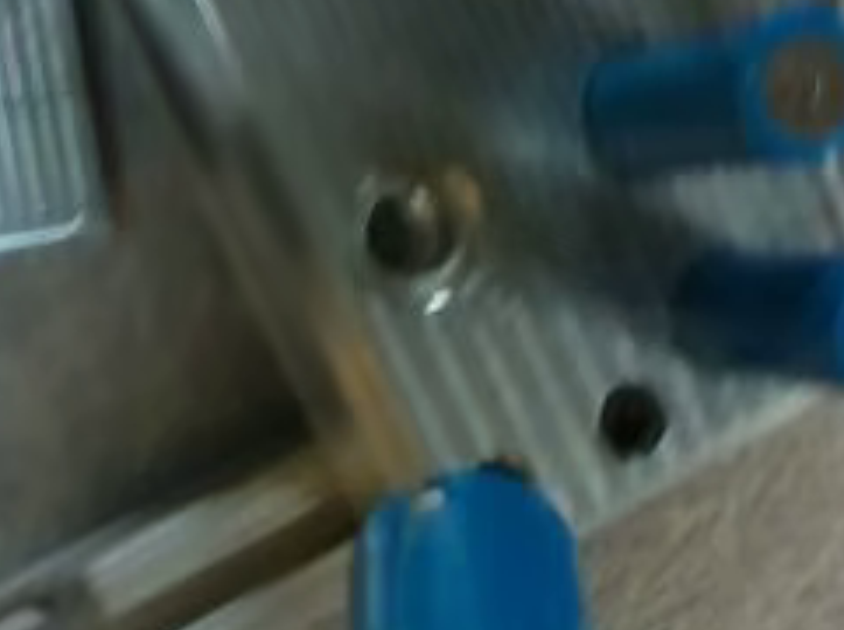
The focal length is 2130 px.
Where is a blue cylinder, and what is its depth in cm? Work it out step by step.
Pixel: (786, 89)
Opposite edges: (727, 33), (739, 162)
Span in pixels = √((739 − 727)² + (162 − 33)²) = 130 px
Actual span ≈ 1.5 cm
Depth = focal length × actual span / span in pixels = 2130 × 1.5 / 130 = 24.6 cm
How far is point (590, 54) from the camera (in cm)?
28.9
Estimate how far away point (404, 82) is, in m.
0.281
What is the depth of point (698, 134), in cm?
26.1
